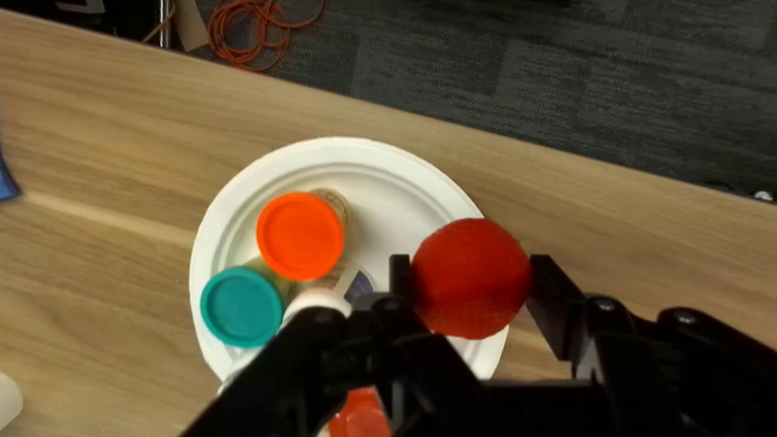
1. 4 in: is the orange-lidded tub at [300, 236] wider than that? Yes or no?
no
